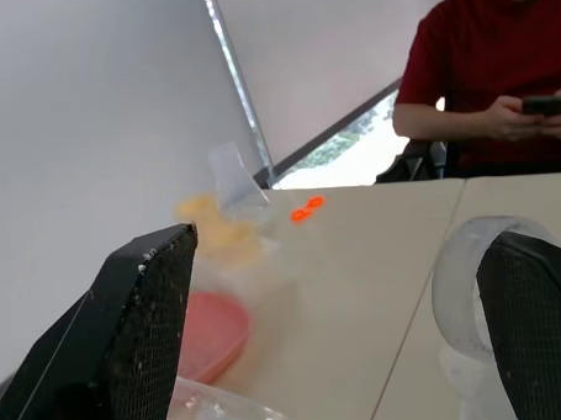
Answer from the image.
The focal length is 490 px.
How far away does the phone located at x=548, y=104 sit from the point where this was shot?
about 834 mm
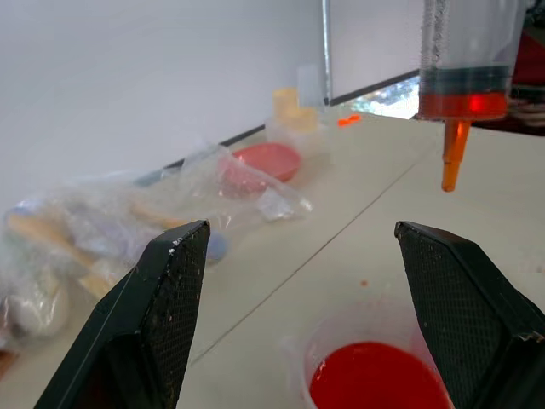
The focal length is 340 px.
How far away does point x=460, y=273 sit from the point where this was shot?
about 70 mm
